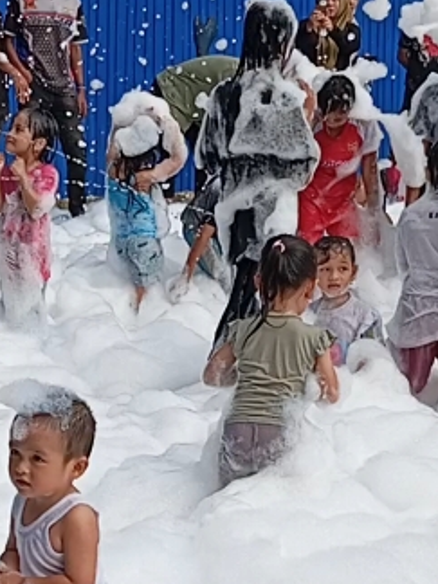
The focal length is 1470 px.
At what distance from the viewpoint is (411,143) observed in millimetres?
7219

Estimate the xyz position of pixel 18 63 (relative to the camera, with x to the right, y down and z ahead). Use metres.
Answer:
(-1.31, -1.48, 9.68)

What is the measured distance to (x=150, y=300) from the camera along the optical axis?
23.8ft

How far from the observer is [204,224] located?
721 centimetres

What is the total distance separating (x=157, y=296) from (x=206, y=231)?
0.42 metres

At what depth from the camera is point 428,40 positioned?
33.4 feet

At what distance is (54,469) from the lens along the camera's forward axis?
3.21 m

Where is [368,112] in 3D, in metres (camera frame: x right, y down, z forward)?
(0.69, -0.83, 6.92)

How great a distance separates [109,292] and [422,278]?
206 centimetres

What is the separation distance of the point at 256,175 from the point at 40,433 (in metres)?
2.98

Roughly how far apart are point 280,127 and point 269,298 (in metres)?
1.53

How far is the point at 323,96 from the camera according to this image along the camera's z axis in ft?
22.3

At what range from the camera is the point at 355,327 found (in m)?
5.65

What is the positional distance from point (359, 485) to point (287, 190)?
6.10 ft

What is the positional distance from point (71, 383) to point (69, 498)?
2713mm

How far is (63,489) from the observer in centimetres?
326

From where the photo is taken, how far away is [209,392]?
228 inches

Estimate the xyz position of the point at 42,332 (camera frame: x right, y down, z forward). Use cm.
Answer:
(-79, 18, 656)
